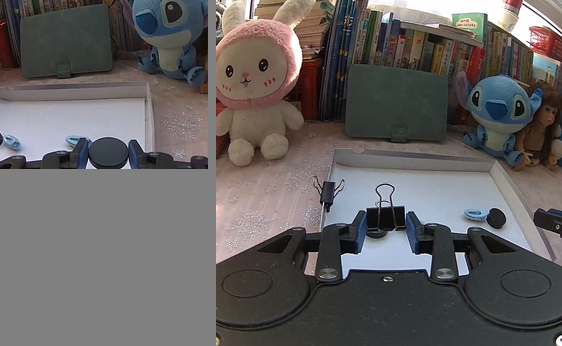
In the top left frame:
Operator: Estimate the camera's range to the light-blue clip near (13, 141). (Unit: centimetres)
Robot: 26.1 cm.
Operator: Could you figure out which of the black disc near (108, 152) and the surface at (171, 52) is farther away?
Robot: The surface at (171, 52).
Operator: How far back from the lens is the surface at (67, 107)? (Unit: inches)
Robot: 13.4 in.
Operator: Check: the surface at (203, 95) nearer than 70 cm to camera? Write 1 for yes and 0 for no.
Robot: 1
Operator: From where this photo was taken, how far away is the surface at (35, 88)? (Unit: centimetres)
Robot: 35.9 cm.
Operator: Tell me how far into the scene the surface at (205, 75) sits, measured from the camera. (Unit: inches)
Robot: 12.3 in.
